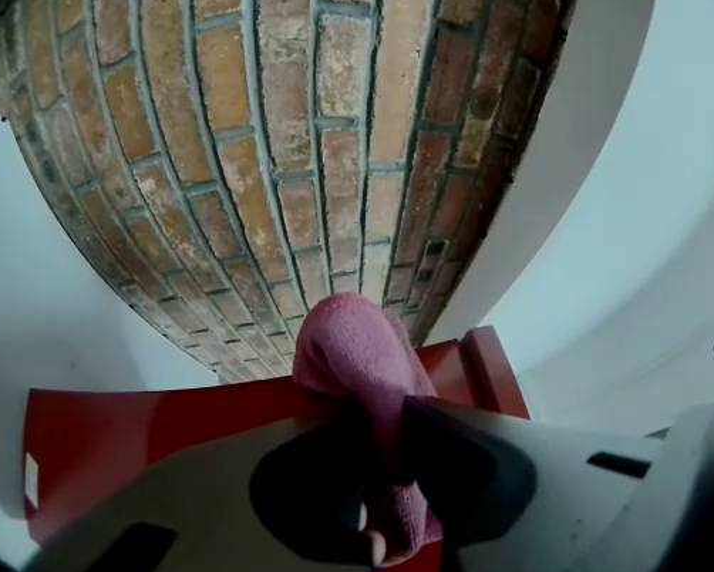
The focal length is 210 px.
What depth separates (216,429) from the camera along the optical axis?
112 millimetres

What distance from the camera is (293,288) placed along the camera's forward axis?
1.307ft

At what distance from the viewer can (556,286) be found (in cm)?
30.2

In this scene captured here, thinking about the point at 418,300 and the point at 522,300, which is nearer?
the point at 522,300

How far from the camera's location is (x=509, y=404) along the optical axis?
0.108 m

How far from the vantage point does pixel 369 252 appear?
0.366m

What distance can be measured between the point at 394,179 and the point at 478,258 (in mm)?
201

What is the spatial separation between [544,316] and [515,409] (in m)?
0.492

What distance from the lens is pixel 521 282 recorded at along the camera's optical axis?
264mm

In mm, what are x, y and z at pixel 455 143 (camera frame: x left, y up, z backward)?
(-124, 191, -235)

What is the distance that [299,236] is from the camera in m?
0.316

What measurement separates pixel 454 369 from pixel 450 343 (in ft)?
0.067

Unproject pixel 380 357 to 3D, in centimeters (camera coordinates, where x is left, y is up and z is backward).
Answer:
(-1.1, -3.4, -9.8)

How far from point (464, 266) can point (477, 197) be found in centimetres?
17.4

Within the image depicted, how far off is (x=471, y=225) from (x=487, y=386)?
0.314m

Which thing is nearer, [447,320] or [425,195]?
[425,195]

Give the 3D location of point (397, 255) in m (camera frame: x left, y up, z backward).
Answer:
(-0.072, 0.056, -0.382)

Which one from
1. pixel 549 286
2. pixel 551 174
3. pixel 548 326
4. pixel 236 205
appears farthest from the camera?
pixel 548 326

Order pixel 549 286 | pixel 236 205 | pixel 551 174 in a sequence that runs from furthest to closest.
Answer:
pixel 549 286
pixel 236 205
pixel 551 174

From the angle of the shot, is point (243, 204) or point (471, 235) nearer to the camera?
point (243, 204)

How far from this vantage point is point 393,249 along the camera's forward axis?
36.9 cm

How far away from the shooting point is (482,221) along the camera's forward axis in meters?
0.342

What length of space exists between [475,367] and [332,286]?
31.7 centimetres
